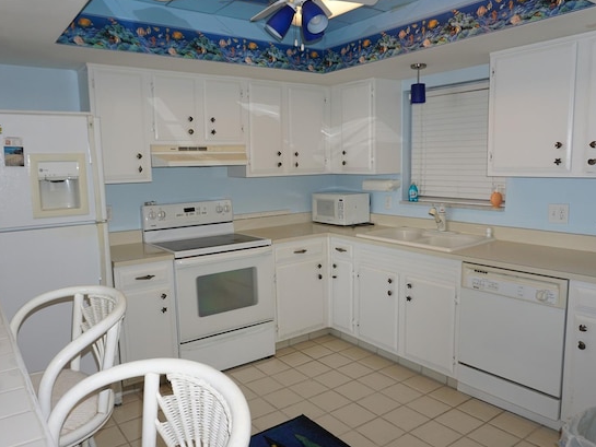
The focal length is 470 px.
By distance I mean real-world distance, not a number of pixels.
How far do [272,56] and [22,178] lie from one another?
1.92 metres

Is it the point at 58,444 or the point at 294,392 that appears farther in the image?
the point at 294,392

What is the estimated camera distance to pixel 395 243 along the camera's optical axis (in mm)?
3387

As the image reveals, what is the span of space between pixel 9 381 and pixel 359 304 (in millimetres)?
2868

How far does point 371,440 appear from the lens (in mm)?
2637

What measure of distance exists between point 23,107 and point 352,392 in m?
2.93

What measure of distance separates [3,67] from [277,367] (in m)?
2.81

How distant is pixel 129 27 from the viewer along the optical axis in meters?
2.90

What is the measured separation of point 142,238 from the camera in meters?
3.62

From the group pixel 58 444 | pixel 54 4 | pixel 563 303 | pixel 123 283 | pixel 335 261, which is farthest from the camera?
pixel 335 261

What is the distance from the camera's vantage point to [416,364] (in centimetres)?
343

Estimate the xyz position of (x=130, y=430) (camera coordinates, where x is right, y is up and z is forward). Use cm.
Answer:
(-98, -121, 276)

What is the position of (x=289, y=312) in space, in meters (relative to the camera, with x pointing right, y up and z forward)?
(-0.07, -0.71, 3.82)

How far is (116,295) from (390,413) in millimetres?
1892

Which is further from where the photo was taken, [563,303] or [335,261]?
[335,261]

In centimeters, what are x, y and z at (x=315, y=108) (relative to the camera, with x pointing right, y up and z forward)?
(15, 102, 421)

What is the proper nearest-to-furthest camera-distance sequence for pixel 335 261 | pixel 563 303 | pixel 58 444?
pixel 58 444 < pixel 563 303 < pixel 335 261

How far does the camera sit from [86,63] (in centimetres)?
307

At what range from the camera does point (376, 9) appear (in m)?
3.42

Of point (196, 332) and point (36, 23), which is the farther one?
point (196, 332)

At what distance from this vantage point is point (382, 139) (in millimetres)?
3972

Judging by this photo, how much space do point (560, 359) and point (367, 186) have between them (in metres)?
2.14

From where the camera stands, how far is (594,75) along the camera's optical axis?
262 cm
